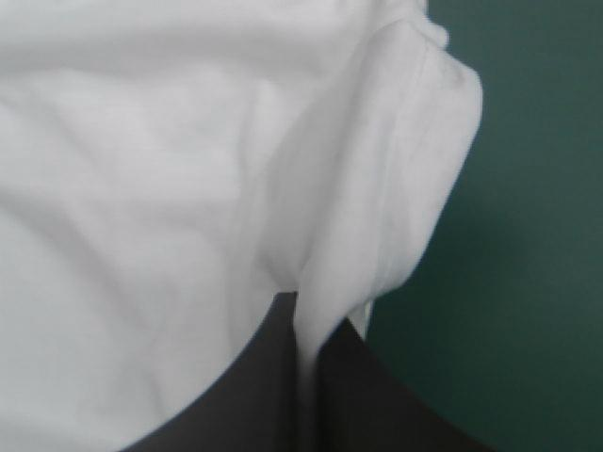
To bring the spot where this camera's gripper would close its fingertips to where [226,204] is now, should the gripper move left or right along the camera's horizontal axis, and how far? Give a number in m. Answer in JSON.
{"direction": "left", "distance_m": 0.032}

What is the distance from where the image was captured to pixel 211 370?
7.84 inches

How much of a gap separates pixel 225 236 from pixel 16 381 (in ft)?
0.448

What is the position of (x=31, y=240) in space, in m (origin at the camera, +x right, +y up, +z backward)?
(-0.125, -0.017, -0.218)

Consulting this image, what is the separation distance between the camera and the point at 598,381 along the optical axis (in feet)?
0.572

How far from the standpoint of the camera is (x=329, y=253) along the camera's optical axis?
0.111 metres

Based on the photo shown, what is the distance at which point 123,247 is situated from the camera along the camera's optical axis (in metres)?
0.203

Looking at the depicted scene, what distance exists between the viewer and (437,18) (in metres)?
0.168

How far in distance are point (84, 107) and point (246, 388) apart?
0.168 meters

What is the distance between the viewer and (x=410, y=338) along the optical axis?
0.189m

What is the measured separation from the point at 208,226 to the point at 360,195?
100 mm

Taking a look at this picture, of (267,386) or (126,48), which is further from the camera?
(126,48)

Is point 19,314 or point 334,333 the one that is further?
point 19,314

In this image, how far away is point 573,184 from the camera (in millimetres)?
166

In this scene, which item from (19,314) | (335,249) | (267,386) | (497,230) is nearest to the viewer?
(267,386)

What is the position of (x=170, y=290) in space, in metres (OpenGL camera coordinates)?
(-0.057, -0.038, -0.203)

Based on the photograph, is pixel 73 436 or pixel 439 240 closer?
pixel 439 240

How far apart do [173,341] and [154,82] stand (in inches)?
4.39

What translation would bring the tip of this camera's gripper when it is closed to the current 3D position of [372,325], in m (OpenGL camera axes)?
(0.028, -0.018, -0.069)

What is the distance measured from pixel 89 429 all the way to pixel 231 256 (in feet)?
0.386

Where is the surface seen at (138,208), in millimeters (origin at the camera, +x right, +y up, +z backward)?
(-69, -2, -200)

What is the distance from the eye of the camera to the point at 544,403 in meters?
0.180

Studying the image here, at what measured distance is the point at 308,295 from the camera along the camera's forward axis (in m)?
0.110

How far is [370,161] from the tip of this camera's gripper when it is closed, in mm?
46

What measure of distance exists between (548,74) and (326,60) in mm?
78

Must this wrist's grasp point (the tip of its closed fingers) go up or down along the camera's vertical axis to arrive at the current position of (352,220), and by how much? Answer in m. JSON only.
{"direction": "up", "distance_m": 0.028}

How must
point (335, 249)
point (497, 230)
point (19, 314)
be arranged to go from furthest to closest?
1. point (19, 314)
2. point (497, 230)
3. point (335, 249)
